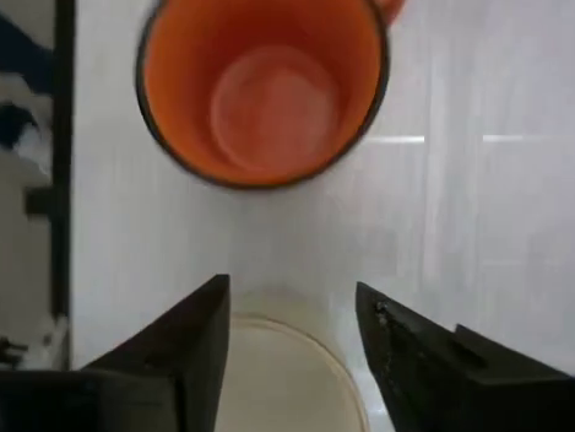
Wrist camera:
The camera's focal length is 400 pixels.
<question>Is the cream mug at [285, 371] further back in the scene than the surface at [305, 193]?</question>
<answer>nope</answer>
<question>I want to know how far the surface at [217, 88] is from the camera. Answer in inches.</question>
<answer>roughly 10.0 inches</answer>
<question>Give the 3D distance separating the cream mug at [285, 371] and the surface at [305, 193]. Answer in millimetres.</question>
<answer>roughly 133 millimetres</answer>
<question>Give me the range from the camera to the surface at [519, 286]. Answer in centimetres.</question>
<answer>roughly 26.0 centimetres</answer>
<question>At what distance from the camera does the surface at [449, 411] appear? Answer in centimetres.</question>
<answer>roughly 6.6 centimetres</answer>
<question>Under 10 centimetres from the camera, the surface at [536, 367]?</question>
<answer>yep</answer>
